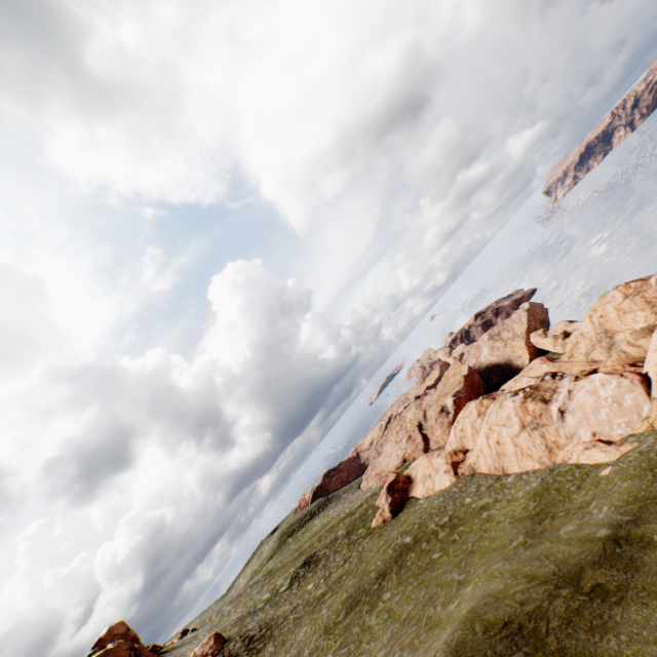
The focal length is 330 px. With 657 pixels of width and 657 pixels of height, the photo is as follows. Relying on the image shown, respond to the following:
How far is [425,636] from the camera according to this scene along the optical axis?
17.2 m

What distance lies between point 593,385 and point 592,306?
3012 cm

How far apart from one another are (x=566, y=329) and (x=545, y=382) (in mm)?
43942

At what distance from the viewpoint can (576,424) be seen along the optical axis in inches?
1100

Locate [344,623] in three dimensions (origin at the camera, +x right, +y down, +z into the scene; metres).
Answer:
(1.27, 23.54, 26.20)

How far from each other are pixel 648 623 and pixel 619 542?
4227mm

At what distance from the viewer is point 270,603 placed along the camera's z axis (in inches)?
1550

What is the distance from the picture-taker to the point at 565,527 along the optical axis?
60.8ft

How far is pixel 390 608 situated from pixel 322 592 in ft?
45.9

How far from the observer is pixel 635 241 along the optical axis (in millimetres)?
76375

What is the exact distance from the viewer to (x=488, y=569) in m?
18.8

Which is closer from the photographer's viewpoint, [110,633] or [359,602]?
[359,602]

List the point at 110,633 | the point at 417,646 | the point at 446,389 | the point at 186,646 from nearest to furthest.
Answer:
the point at 417,646 < the point at 186,646 < the point at 110,633 < the point at 446,389

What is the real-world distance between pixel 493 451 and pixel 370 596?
1847cm

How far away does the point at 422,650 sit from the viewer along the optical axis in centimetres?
1577

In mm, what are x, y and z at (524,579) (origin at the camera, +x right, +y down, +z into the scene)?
(9032, 11592, 15172)

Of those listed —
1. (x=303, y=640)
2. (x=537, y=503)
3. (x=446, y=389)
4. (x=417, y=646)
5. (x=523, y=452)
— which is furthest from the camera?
(x=446, y=389)

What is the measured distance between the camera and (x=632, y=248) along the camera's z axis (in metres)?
75.1

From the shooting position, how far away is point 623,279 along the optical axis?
68.6 m

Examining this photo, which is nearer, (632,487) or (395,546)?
(632,487)

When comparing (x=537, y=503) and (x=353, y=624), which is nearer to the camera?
(x=537, y=503)

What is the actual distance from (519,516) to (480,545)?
346 centimetres

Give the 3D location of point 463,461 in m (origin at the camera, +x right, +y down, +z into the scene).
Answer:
(17.50, 17.24, 42.59)
